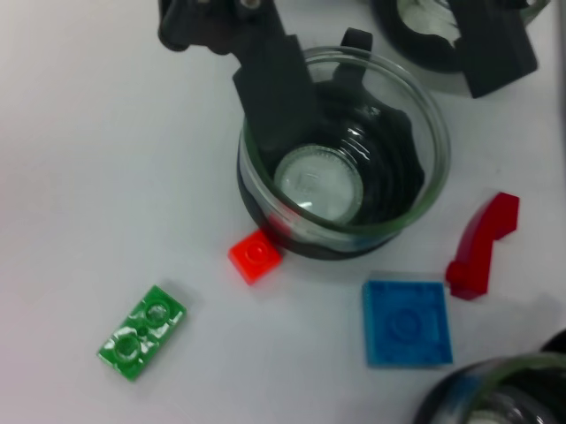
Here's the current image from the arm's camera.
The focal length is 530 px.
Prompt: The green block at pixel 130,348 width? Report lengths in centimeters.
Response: 1.6 centimeters.

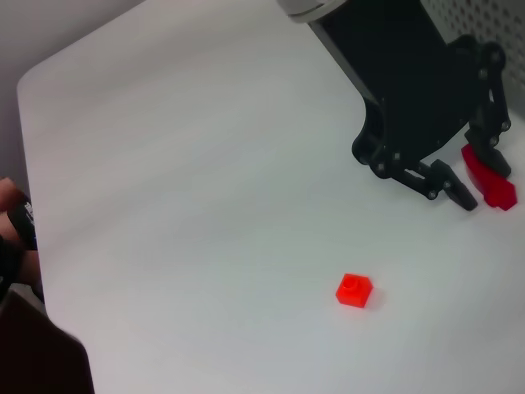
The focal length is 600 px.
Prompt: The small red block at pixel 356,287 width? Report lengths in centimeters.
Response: 1.8 centimeters.

